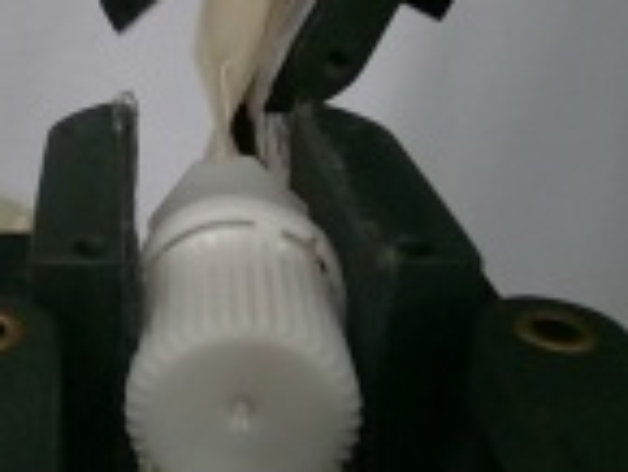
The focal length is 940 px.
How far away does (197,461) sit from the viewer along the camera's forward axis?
0.079 metres

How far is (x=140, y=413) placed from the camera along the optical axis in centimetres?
7.6

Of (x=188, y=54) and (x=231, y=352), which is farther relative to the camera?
(x=188, y=54)

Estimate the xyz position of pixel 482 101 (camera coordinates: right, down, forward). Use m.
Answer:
(0.051, -0.043, 0.308)

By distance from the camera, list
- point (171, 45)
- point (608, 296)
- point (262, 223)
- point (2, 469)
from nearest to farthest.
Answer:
point (2, 469)
point (262, 223)
point (608, 296)
point (171, 45)

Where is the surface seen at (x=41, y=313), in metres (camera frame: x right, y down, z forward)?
(-0.021, 0.006, 0.073)

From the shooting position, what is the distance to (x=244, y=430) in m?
0.078

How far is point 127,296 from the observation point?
7.8 centimetres

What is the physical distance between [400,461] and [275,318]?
17 mm

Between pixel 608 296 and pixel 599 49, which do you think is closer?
pixel 608 296

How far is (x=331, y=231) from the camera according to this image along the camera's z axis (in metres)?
0.088

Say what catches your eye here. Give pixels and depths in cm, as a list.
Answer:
- pouch (240,19): 11.8 cm

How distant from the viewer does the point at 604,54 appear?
31.8cm

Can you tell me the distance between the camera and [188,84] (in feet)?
0.994

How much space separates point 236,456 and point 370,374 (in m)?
0.013

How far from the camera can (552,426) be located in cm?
6.6

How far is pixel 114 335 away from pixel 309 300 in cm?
1.6

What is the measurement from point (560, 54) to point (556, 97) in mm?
16
